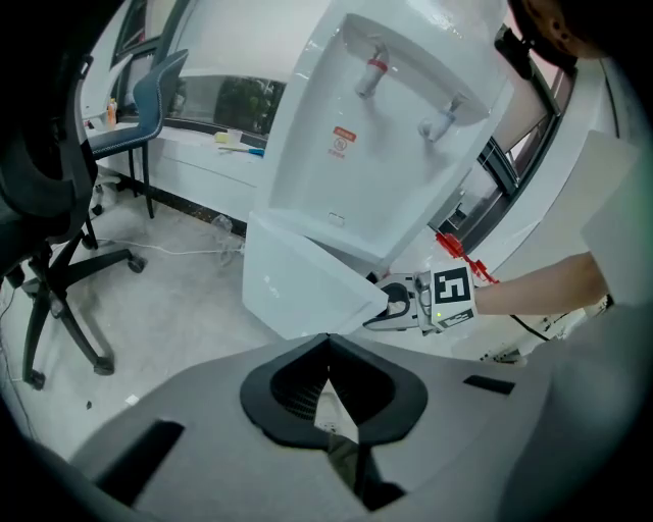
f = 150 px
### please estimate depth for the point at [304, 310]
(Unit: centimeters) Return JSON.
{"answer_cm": 33}

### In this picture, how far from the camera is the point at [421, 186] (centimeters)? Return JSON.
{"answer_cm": 23}

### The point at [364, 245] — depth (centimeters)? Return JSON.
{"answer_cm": 30}

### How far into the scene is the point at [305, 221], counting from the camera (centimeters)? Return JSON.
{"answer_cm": 28}

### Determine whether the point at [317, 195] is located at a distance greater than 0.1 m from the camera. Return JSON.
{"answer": true}

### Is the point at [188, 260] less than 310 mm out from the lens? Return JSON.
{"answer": false}

